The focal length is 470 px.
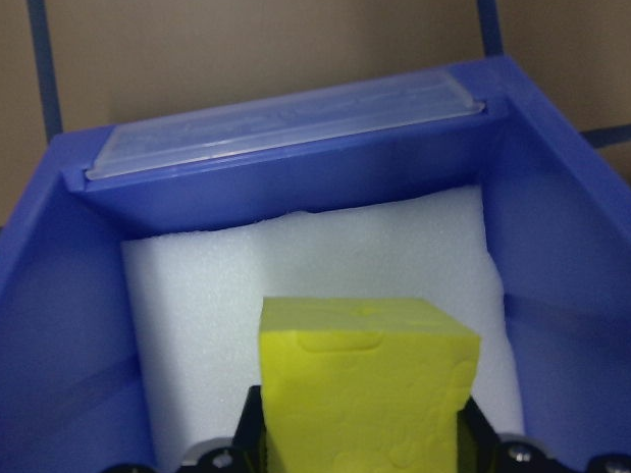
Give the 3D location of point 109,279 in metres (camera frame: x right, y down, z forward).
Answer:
(-0.092, 0.019, 0.213)

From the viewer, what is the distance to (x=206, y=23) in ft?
0.827

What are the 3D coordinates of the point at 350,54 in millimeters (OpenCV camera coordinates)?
(18, -96, 248)

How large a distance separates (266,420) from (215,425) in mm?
106

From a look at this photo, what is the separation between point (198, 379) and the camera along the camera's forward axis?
22.3 cm

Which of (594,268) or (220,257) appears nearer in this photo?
(594,268)

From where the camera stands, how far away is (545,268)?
17.8cm

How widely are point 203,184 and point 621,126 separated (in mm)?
212

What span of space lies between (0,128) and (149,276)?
126 mm

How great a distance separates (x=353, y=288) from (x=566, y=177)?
0.340 feet

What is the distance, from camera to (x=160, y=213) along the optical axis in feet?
0.707

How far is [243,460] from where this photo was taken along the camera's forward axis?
114 mm

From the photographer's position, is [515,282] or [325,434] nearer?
[325,434]

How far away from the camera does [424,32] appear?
0.247 meters

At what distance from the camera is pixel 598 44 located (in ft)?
0.794

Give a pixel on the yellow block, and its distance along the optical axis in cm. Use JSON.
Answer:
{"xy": [367, 392], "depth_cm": 12.8}

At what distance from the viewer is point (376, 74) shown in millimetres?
248

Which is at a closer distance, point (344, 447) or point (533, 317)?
point (344, 447)
